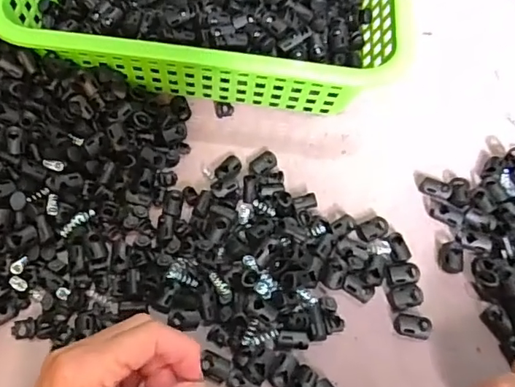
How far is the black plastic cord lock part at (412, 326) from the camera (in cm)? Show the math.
Edge pixels: (392, 322), (432, 330)
Actual size ~ 2.5 cm
Size in the image = sqrt((432 - 392)**2 + (330 - 322)**2) = 41 px
Focal length ~ 500 px
Distance = focal length * actual size / size in the image = 500 * 2.5 / 41 = 30.5 cm
